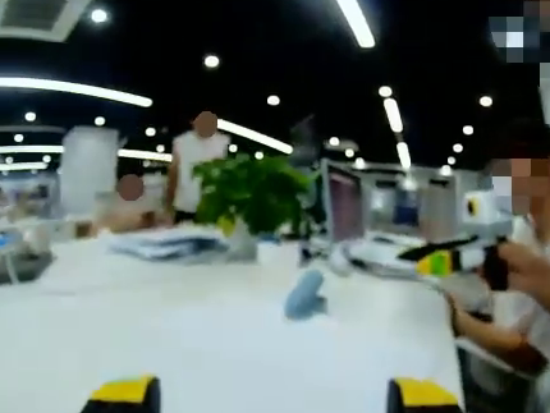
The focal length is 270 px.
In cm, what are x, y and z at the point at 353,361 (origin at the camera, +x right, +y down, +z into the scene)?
(7.4, 14.2, 21.7)

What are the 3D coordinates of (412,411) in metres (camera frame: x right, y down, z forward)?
(0.047, 0.067, 0.064)

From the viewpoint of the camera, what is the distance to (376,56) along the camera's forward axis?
9.585 ft

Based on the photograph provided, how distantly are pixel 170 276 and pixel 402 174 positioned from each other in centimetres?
623.9

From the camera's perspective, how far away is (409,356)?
0.720ft

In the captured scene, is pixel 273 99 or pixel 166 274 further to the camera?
pixel 273 99

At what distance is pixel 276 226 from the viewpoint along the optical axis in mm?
644

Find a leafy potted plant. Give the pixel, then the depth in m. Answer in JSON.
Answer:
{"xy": [250, 193], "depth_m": 0.605}

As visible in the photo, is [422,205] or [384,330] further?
[422,205]

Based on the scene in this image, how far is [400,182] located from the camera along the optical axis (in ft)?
19.118

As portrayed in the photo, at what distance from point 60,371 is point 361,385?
26.5cm

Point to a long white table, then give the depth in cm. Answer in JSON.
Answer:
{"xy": [131, 336], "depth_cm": 23.8}

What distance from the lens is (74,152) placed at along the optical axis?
431.1 cm

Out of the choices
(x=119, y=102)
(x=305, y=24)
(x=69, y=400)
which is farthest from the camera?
(x=119, y=102)

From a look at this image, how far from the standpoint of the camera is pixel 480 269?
0.304 metres

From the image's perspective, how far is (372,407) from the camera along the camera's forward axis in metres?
0.148

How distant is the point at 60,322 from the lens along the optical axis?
0.774 feet

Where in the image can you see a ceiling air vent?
(31, 4)

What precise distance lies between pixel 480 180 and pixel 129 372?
656.5 cm
